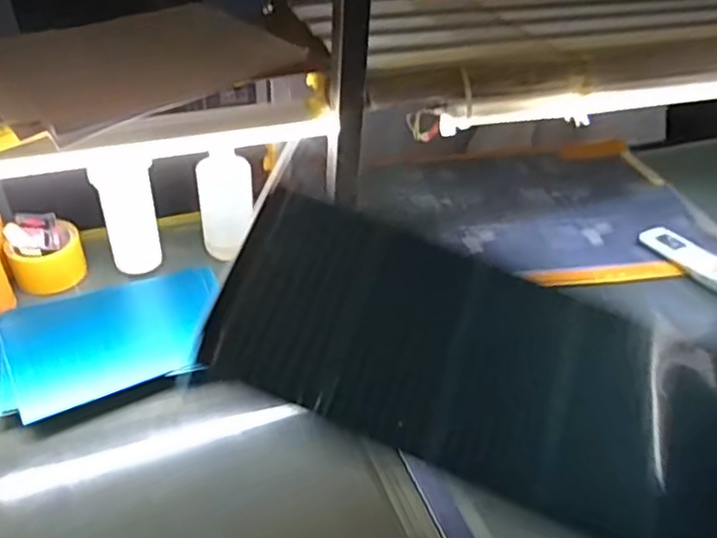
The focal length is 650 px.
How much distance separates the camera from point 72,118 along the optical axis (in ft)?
2.97

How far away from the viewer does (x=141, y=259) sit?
91.0 centimetres

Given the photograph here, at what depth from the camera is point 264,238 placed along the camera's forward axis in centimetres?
36.9

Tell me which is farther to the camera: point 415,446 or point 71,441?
point 71,441

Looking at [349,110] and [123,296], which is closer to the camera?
[349,110]

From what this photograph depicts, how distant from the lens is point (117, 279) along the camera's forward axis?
930 millimetres

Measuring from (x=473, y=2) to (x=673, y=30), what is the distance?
27.9 cm

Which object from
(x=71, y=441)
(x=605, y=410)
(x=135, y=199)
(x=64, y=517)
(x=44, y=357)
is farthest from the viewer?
(x=135, y=199)

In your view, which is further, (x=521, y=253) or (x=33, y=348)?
(x=521, y=253)

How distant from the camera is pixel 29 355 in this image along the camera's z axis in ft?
2.43

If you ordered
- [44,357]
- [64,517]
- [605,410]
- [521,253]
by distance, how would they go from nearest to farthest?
[605,410] < [64,517] < [44,357] < [521,253]

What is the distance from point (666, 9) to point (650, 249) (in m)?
0.35

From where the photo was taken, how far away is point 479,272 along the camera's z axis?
38.3cm

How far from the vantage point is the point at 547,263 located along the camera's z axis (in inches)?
40.91

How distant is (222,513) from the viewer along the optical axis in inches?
23.82

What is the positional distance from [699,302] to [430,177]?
18.64 inches

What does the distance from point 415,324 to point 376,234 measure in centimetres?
5.9

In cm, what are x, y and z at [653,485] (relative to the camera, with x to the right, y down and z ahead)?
(16.1, 12.0, 35.9)

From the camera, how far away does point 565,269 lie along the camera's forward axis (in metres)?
1.02

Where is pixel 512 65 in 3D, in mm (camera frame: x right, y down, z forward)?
(169, -224, 747)

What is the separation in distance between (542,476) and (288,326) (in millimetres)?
157

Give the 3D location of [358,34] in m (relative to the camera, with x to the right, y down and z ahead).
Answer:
(-0.002, -0.228, 0.652)

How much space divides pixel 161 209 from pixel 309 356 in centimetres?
60.6
